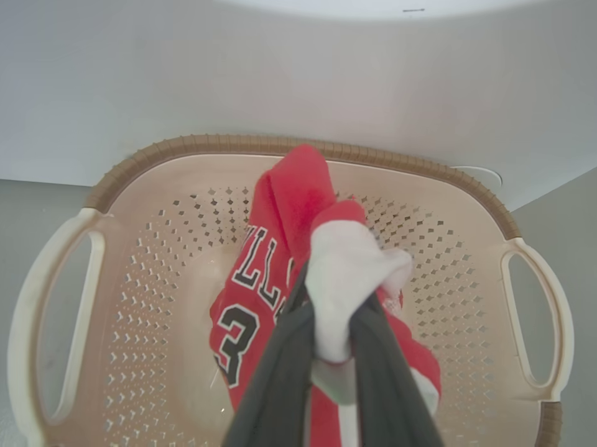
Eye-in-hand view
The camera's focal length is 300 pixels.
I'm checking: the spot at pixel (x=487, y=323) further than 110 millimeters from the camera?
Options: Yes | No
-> Yes
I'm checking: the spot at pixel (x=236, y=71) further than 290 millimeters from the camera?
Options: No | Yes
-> No
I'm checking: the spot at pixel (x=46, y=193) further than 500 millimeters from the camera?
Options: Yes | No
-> No
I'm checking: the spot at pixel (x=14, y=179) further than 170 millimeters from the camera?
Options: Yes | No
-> Yes
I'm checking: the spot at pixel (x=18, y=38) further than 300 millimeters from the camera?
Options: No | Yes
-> No
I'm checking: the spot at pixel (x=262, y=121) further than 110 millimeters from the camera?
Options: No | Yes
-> Yes
